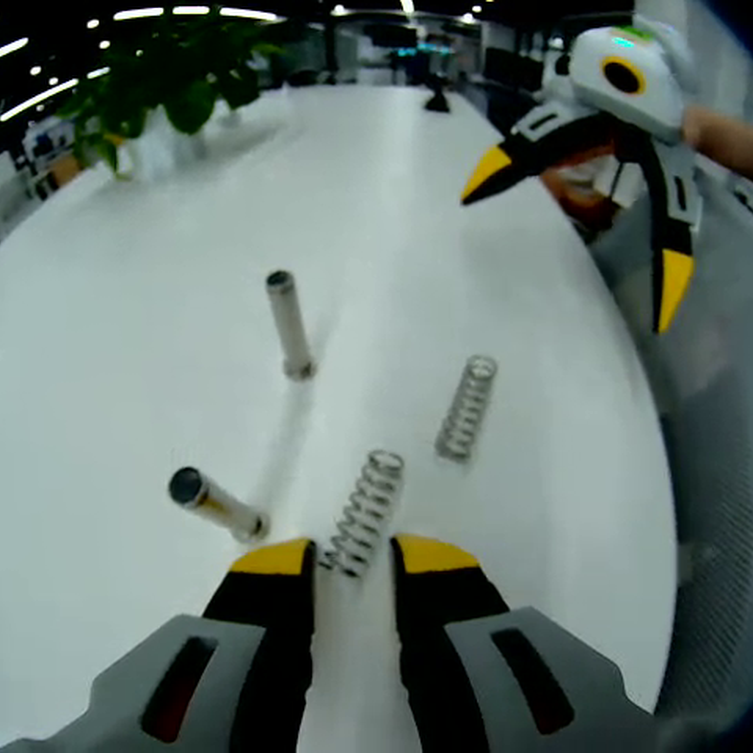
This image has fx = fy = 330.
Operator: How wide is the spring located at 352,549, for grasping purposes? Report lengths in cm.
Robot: 1.6 cm
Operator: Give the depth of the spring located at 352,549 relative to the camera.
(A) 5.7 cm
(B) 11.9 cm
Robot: B
